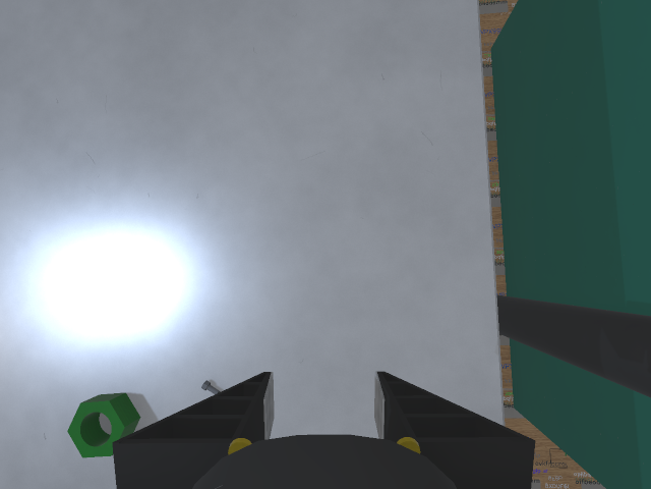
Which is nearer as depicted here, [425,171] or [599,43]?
[425,171]

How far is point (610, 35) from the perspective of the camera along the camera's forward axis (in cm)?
60.2

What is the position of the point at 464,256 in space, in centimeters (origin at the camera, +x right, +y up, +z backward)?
(10.2, -0.9, -28.3)

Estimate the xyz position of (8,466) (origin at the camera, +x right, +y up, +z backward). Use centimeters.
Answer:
(-25.0, -17.5, -30.3)

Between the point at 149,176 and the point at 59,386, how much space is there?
18.1cm

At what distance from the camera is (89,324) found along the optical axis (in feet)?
1.01

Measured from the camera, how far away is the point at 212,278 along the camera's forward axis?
11.80 inches

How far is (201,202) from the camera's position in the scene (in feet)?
1.00

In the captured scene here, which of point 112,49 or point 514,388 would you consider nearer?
point 112,49

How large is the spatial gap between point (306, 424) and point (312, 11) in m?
0.32

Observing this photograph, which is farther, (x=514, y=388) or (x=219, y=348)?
(x=514, y=388)

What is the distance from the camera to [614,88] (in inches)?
23.49

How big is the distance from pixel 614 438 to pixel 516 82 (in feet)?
2.62

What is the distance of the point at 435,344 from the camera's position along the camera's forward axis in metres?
0.28

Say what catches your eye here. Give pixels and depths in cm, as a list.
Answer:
- bolt [210, 387]: 28.8 cm
- nut [92, 428]: 29.0 cm

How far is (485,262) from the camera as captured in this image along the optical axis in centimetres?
28.1

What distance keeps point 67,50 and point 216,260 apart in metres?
0.23

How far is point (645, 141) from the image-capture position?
53.7 centimetres
